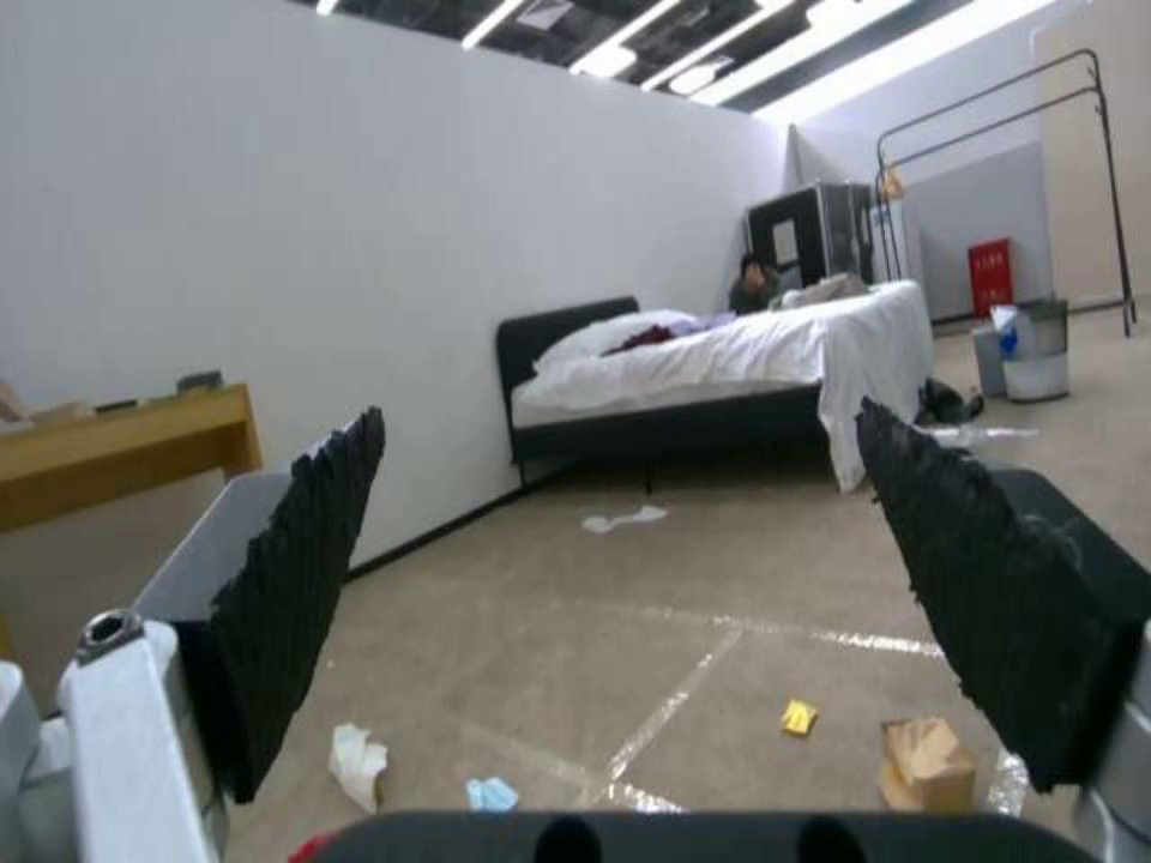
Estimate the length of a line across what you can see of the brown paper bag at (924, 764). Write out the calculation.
Physical span ≈ 13.2 cm
Opposite edges: (881, 764), (974, 764)
Span in the image = 974 - 881 = 93 px
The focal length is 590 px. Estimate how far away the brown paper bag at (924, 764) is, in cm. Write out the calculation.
Depth = focal length · physical span / span in the image = 590 · 13.2 / 93 = 83.7 cm
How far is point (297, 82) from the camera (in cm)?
280.3
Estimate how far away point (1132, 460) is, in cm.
184.9
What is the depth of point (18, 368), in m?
2.02
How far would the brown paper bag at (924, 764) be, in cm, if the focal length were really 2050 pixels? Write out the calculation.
Depth = focal length · physical span / span in the image = 2050 · 13.2 / 93 = 291.0 cm
